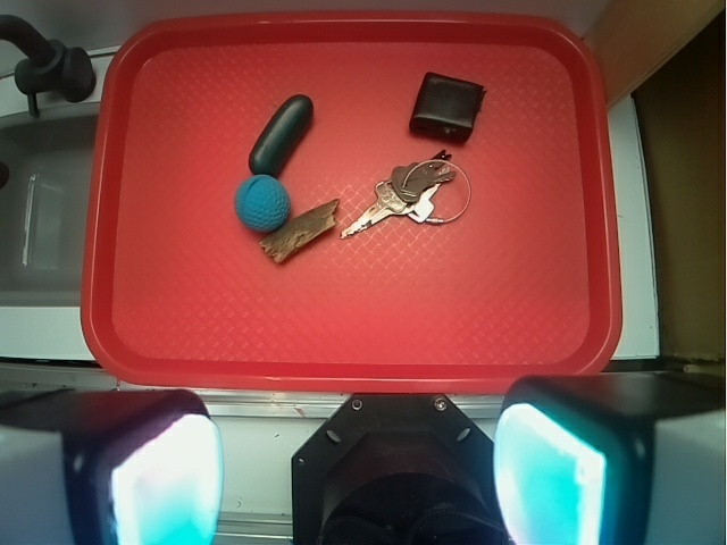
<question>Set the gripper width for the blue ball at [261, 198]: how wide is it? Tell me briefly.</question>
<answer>About 1.5 inches across.</answer>
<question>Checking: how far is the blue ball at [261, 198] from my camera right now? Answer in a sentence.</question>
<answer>It's 10.3 inches away.</answer>
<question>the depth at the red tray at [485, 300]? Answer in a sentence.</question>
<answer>The red tray at [485, 300] sits about 11.4 inches away.</answer>
